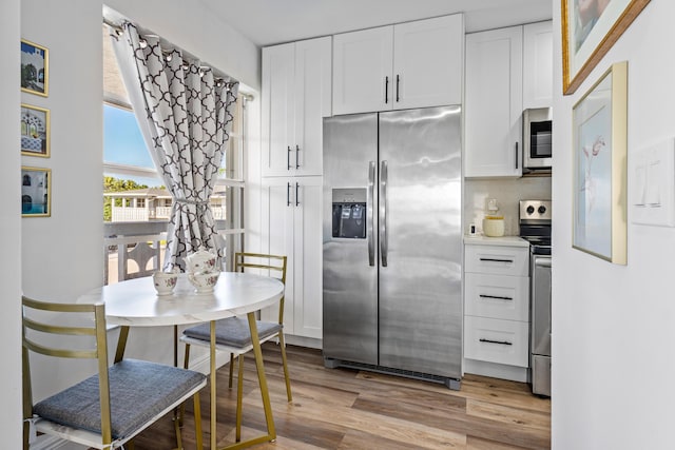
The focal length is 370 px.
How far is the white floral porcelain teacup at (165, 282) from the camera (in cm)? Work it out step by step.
Edges: (152, 280), (177, 280)
Actual span ≈ 11.3 cm
Span in pixels = 177 - 152 = 25 px
Depth = focal length · actual span / span in pixels = 370 · 11.3 / 25 = 167.2 cm
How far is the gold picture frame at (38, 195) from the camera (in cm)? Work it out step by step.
Edges: (36, 167), (36, 216)
Actual span ≈ 21.7 cm
Span in pixels = 216 - 167 = 49 px
Depth = focal length · actual span / span in pixels = 370 · 21.7 / 49 = 163.9 cm
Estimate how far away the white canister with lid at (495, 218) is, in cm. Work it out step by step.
Edges: (494, 198), (493, 237)
Actual span ≈ 31.3 cm
Span in pixels = √((494 - 493)² + (237 - 198)²) = 39 px
Depth = focal length · actual span / span in pixels = 370 · 31.3 / 39 = 296.9 cm
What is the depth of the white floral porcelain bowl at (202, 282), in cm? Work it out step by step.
Edges: (188, 278), (220, 274)
Actual span ≈ 15.2 cm
Span in pixels = √((220 - 188)² + (278 - 274)²) = 32 px
Depth = focal length · actual span / span in pixels = 370 · 15.2 / 32 = 175.8 cm
